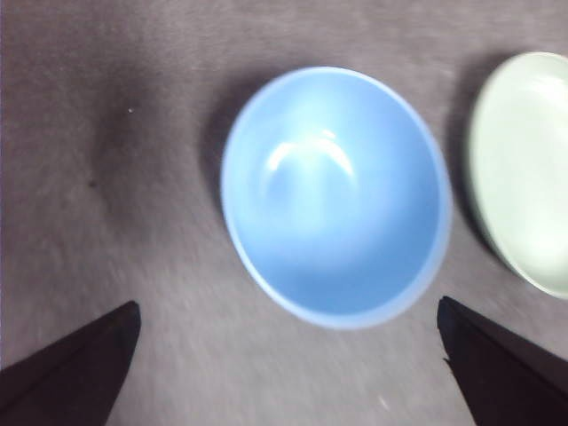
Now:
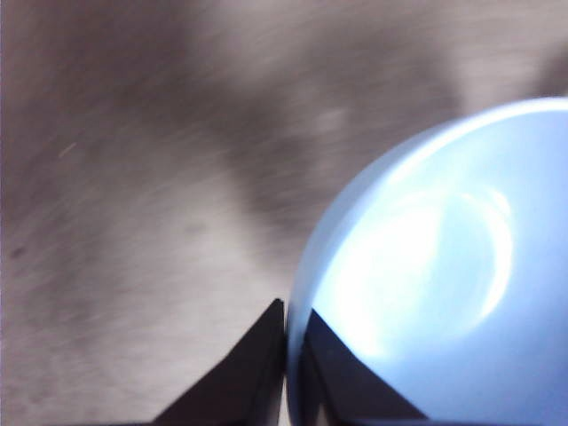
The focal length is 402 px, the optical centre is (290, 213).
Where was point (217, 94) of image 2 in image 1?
[239, 77]
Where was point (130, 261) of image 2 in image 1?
[177, 196]
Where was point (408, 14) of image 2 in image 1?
[368, 30]
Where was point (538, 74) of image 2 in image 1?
[464, 75]
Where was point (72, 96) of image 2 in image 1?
[138, 73]
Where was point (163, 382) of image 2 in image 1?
[203, 298]
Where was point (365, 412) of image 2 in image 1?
on the gripper
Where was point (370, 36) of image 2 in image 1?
[343, 43]
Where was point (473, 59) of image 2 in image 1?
[416, 62]
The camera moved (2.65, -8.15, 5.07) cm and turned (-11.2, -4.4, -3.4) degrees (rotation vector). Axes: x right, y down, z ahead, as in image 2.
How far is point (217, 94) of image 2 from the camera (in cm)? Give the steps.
Same point in image 1: (239, 77)
Lens distortion: small
Corrected for the turn = (239, 77) rotated by (11.2, 4.4, 3.4) degrees = (278, -19)
Parallax in y = -19 - 94 = -113 px
Pixels from centre = -19 - 213 = -232 px
Depth = (focal length * move down - pixels from centre * move ahead) / parallax = (402 * (-8.15) - (-232) * 5.07) / (-113) = (-3276.3 - (-1176.24)) / (-113) = -2100.06 / (-113) = 18.6 cm
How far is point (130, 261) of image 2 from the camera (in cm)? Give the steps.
Same point in image 1: (177, 196)
Lens distortion: small
Corrected for the turn = (177, 196) rotated by (11.2, 4.4, 3.4) degrees = (211, 111)
Parallax in y = 111 - 261 = -150 px
Pixels from centre = 111 - 213 = -102 px
Depth = (focal length * move down - pixels from centre * move ahead) / parallax = (402 * (-8.15) - (-102) * 5.07) / (-150) = (-3276.3 - (-517.14)) / (-150) = -2759.16 / (-150) = 18.4 cm
